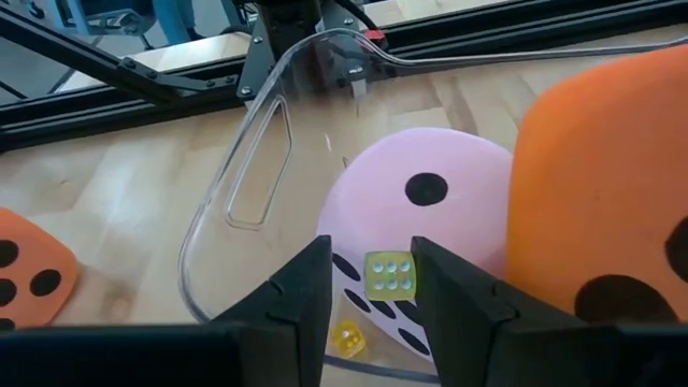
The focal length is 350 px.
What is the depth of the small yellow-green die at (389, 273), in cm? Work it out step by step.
Real size ≈ 1.4 cm
Edges: (389, 251), (389, 300)
Apparent size = 300 − 251 = 49 px
Distance = focal length × real size ÷ apparent size = 350 × 1.4 ÷ 49 = 10.0 cm
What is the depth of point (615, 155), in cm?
8.4
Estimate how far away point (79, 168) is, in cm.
33.7
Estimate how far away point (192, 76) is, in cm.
38.6
